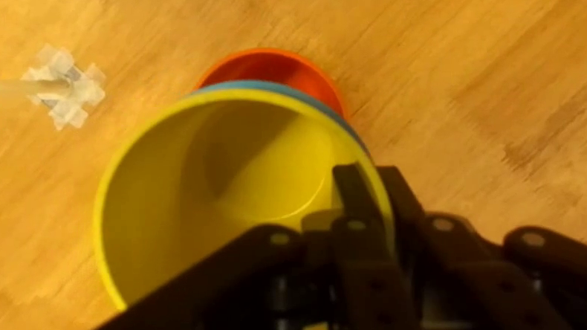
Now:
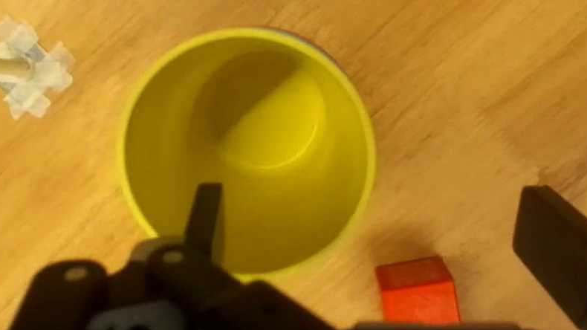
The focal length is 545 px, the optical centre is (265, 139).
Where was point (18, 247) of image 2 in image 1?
[66, 240]
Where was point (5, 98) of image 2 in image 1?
[49, 113]
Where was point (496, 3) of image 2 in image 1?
[457, 7]
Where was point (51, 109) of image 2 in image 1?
[88, 120]
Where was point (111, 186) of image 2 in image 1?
hidden
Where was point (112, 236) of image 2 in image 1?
hidden
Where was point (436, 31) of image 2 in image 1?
[408, 34]
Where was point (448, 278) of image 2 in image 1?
hidden
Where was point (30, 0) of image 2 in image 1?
[67, 29]
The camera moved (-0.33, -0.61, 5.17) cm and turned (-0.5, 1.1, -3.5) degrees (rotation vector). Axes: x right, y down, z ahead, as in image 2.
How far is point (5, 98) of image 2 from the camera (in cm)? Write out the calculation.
In image 1: (49, 113)
Lens distortion: small
Without the rotation = (49, 113) rotated by (0.5, -1.1, 3.5) degrees = (39, 94)
Shift in x = 39 - 5 = 34 px
Pixels from centre = 39 - 265 = -226 px
Depth = (focal length * move right - pixels from centre * move ahead) / shift = (545 * (-0.33) - (-226) * 5.17) / 34 = (-179.85 - (-1168.42)) / 34 = 988.57 / 34 = 29.1 cm
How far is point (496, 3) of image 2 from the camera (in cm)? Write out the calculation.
In image 1: (457, 7)
Lens distortion: small
Without the rotation = (457, 7) rotated by (0.5, -1.1, 3.5) degrees = (453, 14)
Shift in x = 453 - 496 = -43 px
Pixels from centre = 453 - 265 = 188 px
Depth = (focal length * move right - pixels from centre * move ahead) / shift = (545 * (-0.33) - 188 * 5.17) / (-43) = (-179.85 - 971.96) / (-43) = -1151.81 / (-43) = 26.8 cm
